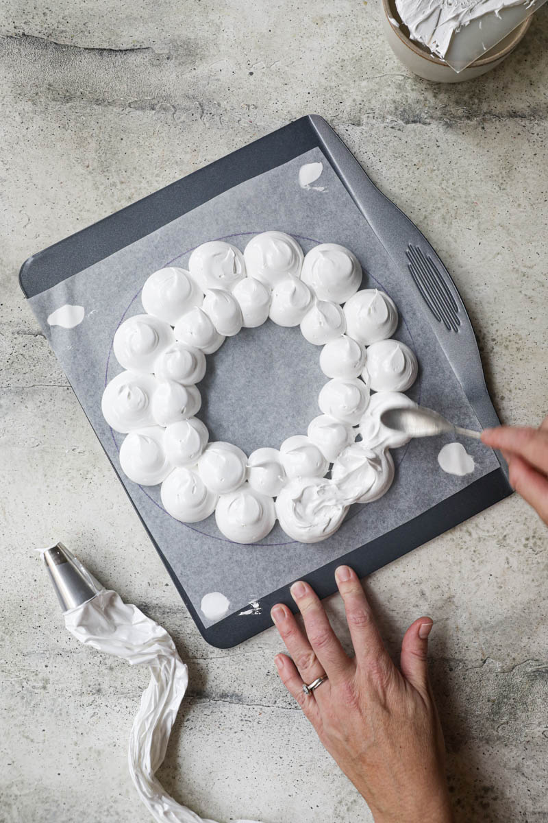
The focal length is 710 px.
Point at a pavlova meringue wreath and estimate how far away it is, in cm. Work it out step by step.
Position in the image: (301, 458)
Edge pixels: (240, 542), (281, 234)
Apparent size = sqrt((281 - 240)^2 + (542 - 234)^2) = 311 px
True size ≈ 24.5 cm
Depth = focal length * true size / apparent size = 710 * 24.5 / 311 = 55.9 cm
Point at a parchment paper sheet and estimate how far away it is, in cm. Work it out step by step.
Position in the image: (259, 378)
Edge pixels: (186, 214), (338, 556)
Apparent size = sqrt((338 - 186)^2 + (556 - 214)^2) = 374 px
True size ≈ 30.6 cm
Depth = focal length * true size / apparent size = 710 * 30.6 / 374 = 58.1 cm
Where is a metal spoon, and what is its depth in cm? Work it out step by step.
Position in the image: (422, 423)
Edge pixels: (380, 415), (481, 433)
Apparent size = sqrt((481 - 380)^2 + (433 - 415)^2) = 103 px
True size ≈ 8.0 cm
Depth = focal length * true size / apparent size = 710 * 8.0 / 103 = 55.1 cm
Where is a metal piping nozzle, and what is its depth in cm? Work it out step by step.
Position in the image: (70, 577)
Edge pixels: (51, 548), (85, 601)
Apparent size = sqrt((85 - 51)^2 + (601 - 548)^2) = 63 px
True size ≈ 5.1 cm
Depth = focal length * true size / apparent size = 710 * 5.1 / 63 = 57.5 cm
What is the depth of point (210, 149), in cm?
59.7
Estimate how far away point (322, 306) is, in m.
0.560
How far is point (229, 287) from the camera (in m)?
0.569
